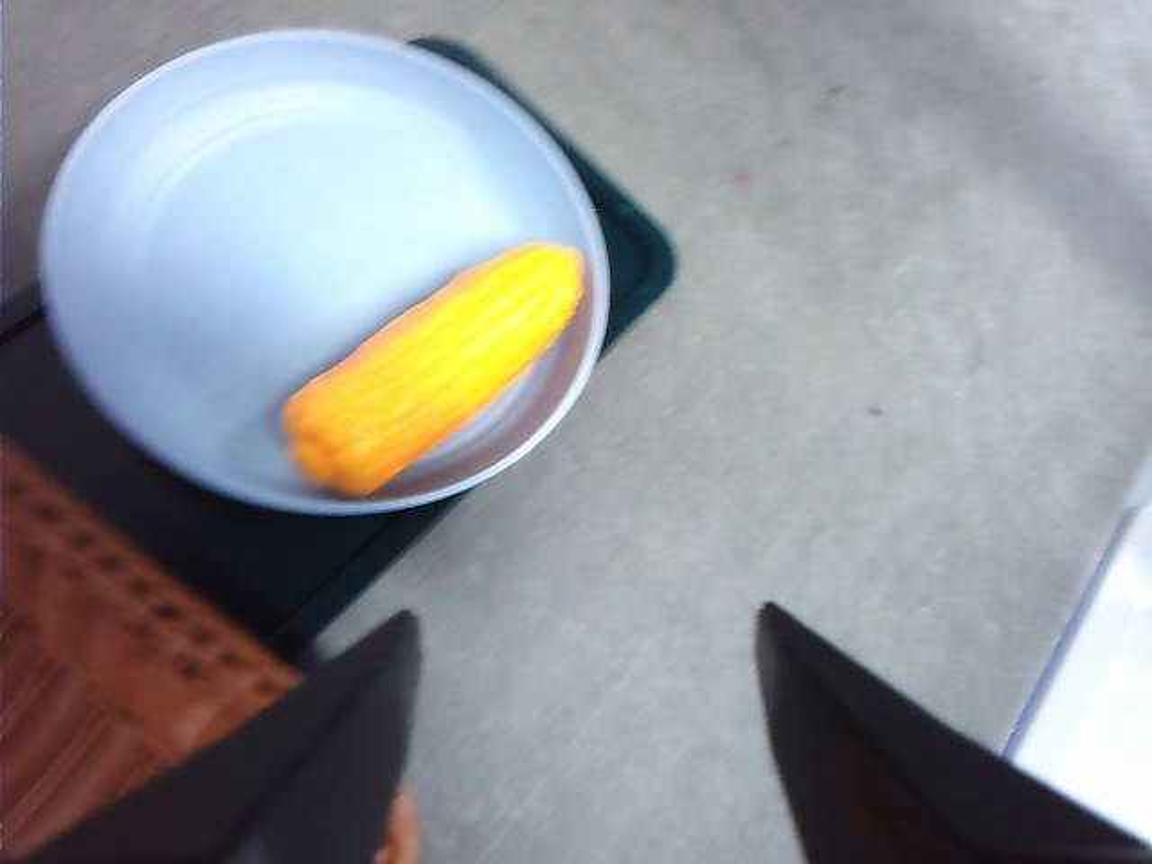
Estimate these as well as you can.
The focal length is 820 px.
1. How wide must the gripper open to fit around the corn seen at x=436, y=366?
Roughly 4.6 cm.
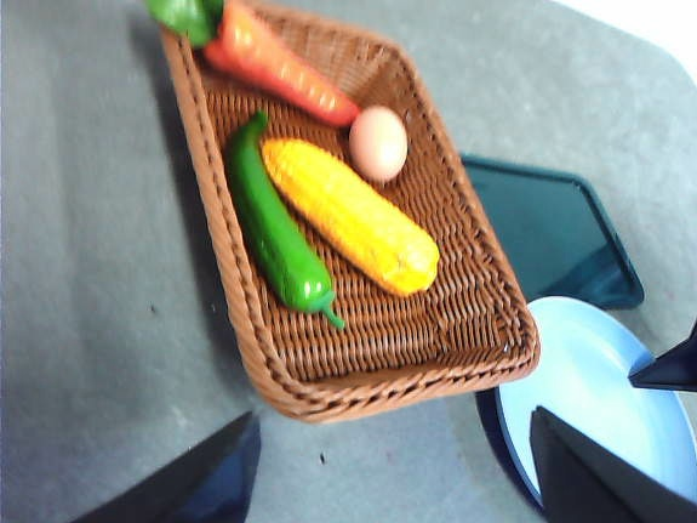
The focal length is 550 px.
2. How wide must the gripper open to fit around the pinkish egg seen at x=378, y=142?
Roughly 4.3 cm.
